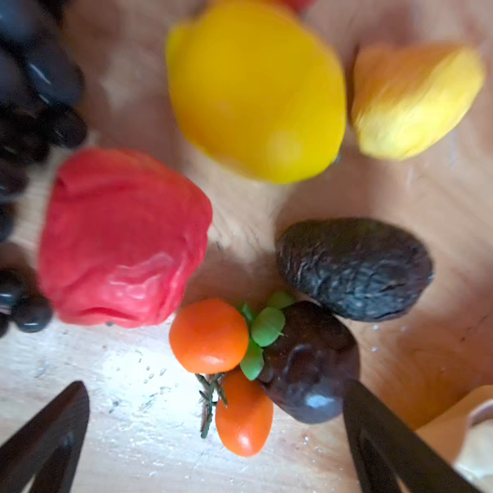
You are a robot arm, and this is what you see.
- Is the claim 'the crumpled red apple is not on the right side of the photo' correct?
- yes
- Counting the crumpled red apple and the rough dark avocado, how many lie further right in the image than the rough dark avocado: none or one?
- none
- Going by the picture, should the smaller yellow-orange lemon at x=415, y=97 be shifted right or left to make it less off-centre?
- left
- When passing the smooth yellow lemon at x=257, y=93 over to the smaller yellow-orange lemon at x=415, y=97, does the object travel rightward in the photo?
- yes
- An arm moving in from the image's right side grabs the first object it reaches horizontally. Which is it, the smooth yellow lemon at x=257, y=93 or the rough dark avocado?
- the rough dark avocado
